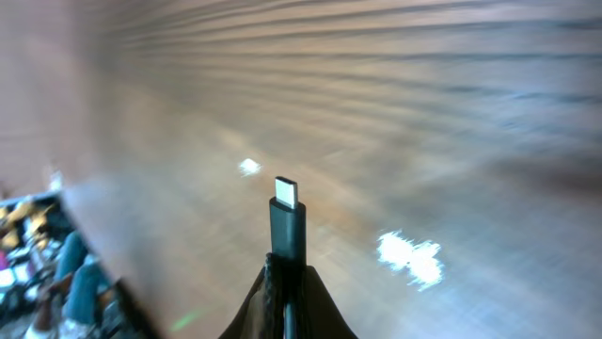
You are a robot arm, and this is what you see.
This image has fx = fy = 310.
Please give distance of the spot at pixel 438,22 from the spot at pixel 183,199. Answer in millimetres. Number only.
246

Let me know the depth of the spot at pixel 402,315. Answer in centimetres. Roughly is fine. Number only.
15

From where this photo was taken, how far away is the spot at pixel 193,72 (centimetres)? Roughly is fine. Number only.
22

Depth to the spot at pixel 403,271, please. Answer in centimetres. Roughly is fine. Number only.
14

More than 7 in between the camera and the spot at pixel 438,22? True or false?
False

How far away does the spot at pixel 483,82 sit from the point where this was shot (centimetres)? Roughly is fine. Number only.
10

